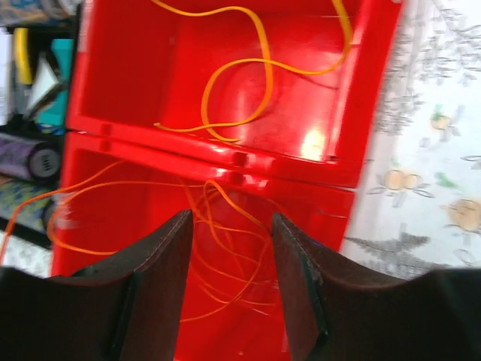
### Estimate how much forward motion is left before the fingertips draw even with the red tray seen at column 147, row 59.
131 millimeters

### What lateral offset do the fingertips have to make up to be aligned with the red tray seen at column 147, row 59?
65 millimeters left

